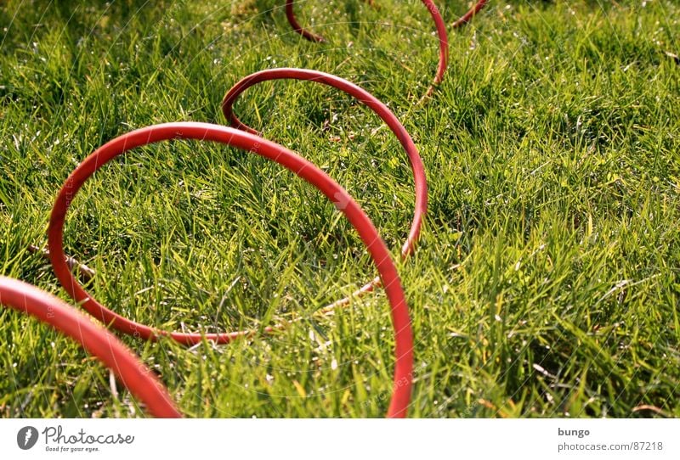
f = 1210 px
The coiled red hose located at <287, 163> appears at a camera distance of 4.4 feet.
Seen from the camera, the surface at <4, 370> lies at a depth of 4.6 feet.
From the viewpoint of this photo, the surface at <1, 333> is 4.7 feet away.
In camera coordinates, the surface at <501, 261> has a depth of 4.9 feet.
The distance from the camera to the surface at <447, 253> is 5.1 feet.
